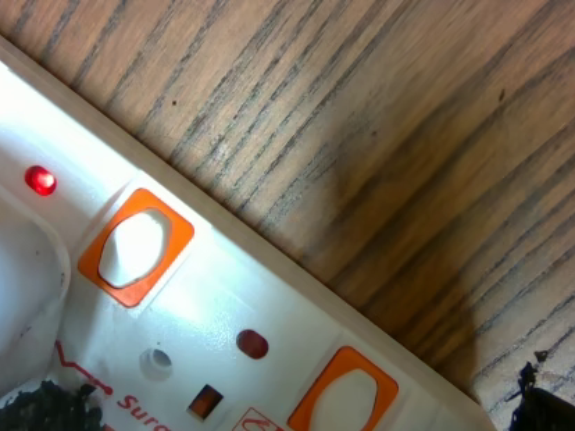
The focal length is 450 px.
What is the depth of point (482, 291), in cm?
11.0
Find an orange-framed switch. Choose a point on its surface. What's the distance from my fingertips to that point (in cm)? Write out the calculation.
Where the fingertips would meet: pixel (298, 413), depth ~ 9.5 cm
Orange-framed switch: pixel (347, 366), depth ~ 9.6 cm
Ahead = object depth - fingertip depth = 9.6 - 9.5 = 0.1 cm
Right of the fingertips ~ 1.1 cm
Down from the fingertips ~ -1.0 cm
Straight-line distance = sqrt(ahead**2 + right**2 + down**2) = sqrt(0.1**2 + 1.1**2 + (-1.0)**2) = 1.5 cm
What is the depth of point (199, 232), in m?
0.10
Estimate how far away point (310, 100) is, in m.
0.11
